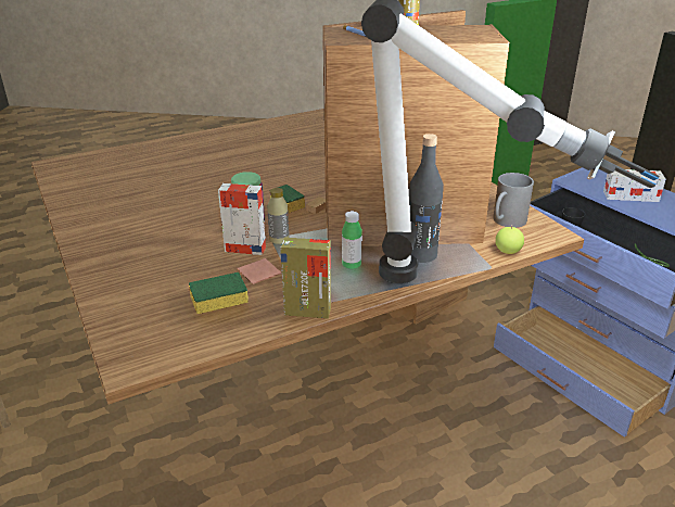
Seen from the camera, which is farther off, the mug @ (512, 200) or the box @ (306, 277)?
The mug
How far does the mug @ (512, 200) sit from the box @ (306, 277), in m?
0.63 m
The bottle @ (352, 241): less than 3.2 m from camera? Write 1 for yes and 0 for no.
1
Can you tell me which is farther away, the spot at pixel (663, 401) or the spot at pixel (205, 255)?
The spot at pixel (663, 401)
